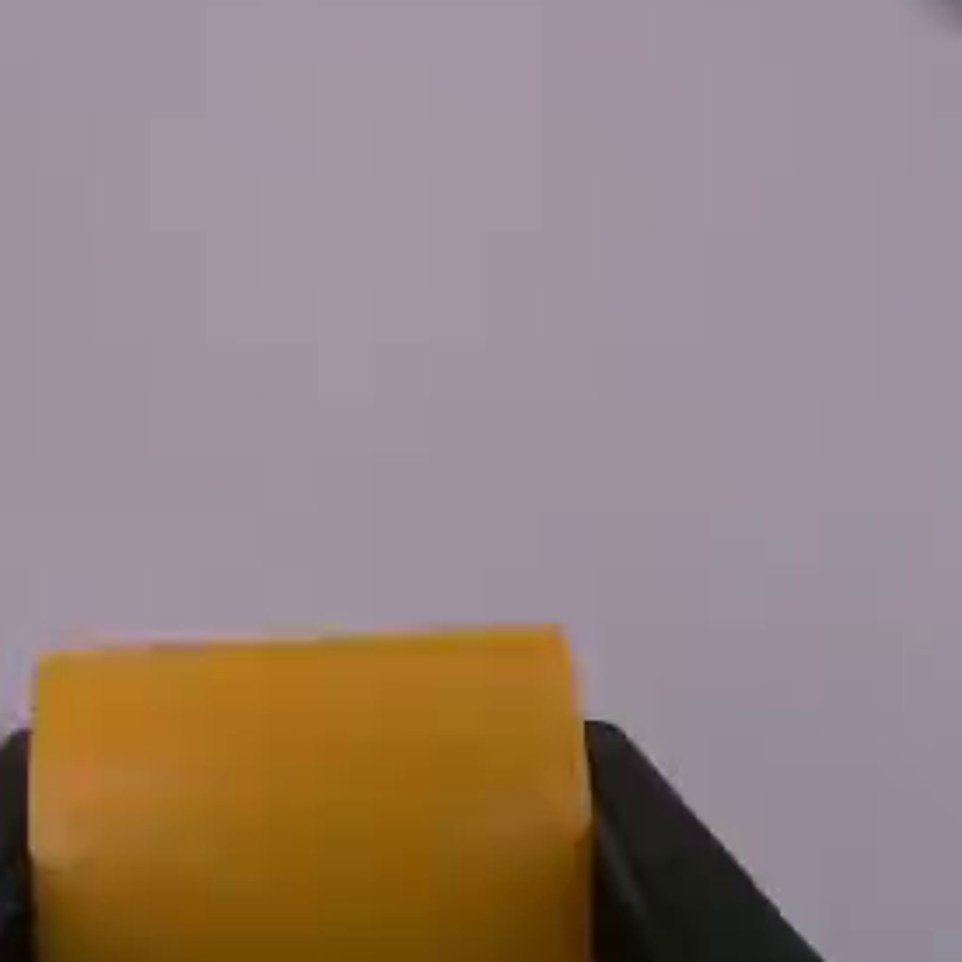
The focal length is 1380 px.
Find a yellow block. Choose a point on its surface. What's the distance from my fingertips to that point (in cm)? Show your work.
Where the fingertips would meet: at (332, 806), depth ~ 9.5 cm
Yellow block: at (313, 848), depth ~ 7.5 cm
Forward = object depth - fingertip depth = 7.5 - 9.5 = -2.0 cm
Right of the fingertips ~ -0.1 cm
Down from the fingertips ~ -0.5 cm
Total distance = sqrt(forward**2 + right**2 + down**2) = sqrt((-2.0)**2 + (-0.1)**2 + (-0.5)**2) = 2.1 cm
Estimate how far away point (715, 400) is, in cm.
39.3
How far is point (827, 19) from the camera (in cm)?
45.0
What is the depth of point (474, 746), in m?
0.077
